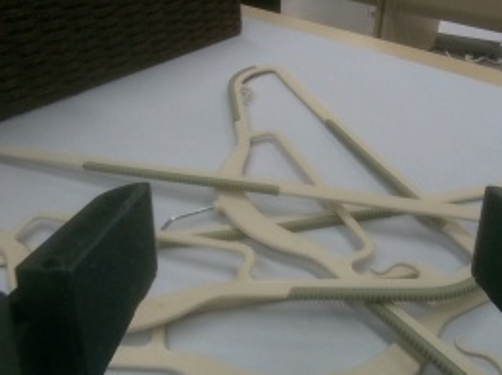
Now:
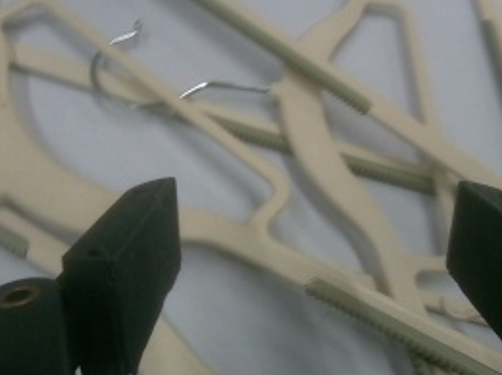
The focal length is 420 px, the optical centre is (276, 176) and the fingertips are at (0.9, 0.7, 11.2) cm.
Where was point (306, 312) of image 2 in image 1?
[297, 320]
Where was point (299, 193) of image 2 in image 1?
[260, 256]
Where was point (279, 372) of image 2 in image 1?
[296, 356]
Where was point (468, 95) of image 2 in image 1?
[335, 161]
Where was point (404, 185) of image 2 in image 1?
[323, 225]
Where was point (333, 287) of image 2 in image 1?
[305, 287]
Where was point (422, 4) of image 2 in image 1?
[284, 126]
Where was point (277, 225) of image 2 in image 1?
[255, 276]
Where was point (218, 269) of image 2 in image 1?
[231, 318]
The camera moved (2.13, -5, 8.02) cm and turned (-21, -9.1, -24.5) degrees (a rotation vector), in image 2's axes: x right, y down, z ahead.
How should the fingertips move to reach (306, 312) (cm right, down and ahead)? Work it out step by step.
Same point in image 1: (297, 320)
Lens distortion: small
Corrected for the turn = (297, 320) rotated by (21, 9.1, 24.5) degrees = (333, 175)
Disparity in y = 175 - 312 = -137 px
Pixels from centre = 175 - 176 = -1 px
Depth = (focal length * move down - pixels from centre * move ahead) / disparity = (420 * (-5) - (-1) * 8.02) / (-137) = (-2100 - (-8.02)) / (-137) = -2091.98 / (-137) = 15.3 cm
Right of the camera = (x - centre x) * depth / focal length = (306 - 276) * 15.3 / 420 = 1.1 cm
Down from the camera = (y - centre y) * depth / focal length = (312 - 176) * 15.3 / 420 = 5.0 cm
From the fingertips = (right, down, depth) - fingertips = (1.1, 5.0, 15.3) - (0.9, 0.7, 11.2) = (0.2, 4.3, 4.1) cm
Between the fingers? no
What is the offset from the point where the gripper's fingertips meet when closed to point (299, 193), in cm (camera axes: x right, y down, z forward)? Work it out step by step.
Same point in image 1: (260, 256)
Lens distortion: small
Corrected for the turn = (260, 256) rotated by (21, 9.1, 24.5) degrees = (327, 105)
Disparity in y = 105 - 193 = -88 px
Pixels from centre = 105 - 176 = -71 px
Depth = (focal length * move down - pixels from centre * move ahead) / disparity = (420 * (-5) - (-71) * 8.02) / (-88) = (-2100 - (-569.42)) / (-88) = -1530.58 / (-88) = 17.4 cm
Right of the camera = (x - centre x) * depth / focal length = (299 - 276) * 17.4 / 420 = 1.0 cm
Down from the camera = (y - centre y) * depth / focal length = (193 - 176) * 17.4 / 420 = 0.7 cm
From the fingertips = (right, down, depth) - fingertips = (1.0, 0.7, 17.4) - (0.9, 0.7, 11.2) = (0.1, 0.0, 6.2) cm
Between the fingers? no
